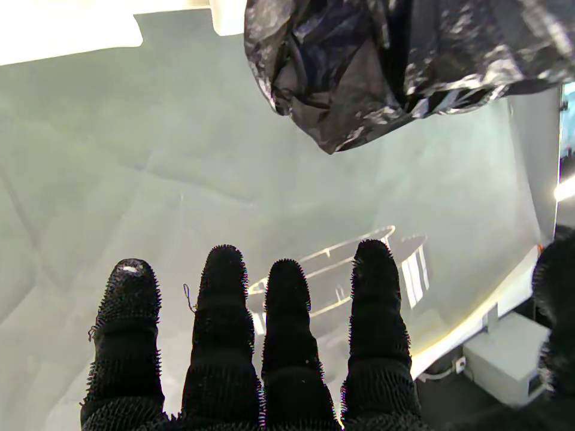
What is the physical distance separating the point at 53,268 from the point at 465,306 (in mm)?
1041

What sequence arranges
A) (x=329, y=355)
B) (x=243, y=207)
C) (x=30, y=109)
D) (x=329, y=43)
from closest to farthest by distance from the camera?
(x=329, y=43) < (x=30, y=109) < (x=243, y=207) < (x=329, y=355)

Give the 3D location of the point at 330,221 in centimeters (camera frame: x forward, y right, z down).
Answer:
(69.4, 9.1, 1.4)

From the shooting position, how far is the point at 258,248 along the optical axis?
636mm

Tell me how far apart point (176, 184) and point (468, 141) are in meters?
0.792

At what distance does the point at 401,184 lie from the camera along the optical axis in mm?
773

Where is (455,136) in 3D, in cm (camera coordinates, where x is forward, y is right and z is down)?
(87.1, 44.8, -20.9)

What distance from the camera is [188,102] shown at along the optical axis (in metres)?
0.532

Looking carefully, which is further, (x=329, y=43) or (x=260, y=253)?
(x=260, y=253)

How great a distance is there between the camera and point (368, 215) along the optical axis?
732 millimetres

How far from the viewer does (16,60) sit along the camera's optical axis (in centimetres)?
41.9

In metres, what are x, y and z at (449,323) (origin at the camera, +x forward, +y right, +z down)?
(0.945, 0.473, 0.316)

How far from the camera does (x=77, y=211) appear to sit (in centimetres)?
47.5

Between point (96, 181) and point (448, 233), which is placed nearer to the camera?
point (96, 181)

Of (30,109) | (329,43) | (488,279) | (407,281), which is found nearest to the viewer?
(329,43)

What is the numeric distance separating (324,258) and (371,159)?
0.787 feet

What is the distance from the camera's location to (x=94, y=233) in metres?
0.489

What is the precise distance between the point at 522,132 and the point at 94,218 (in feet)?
4.411

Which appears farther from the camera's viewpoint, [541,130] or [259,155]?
[541,130]

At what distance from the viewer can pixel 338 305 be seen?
28.27 inches

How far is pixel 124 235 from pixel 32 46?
276mm

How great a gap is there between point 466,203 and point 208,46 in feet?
2.606

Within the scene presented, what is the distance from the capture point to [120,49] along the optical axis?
18.62 inches
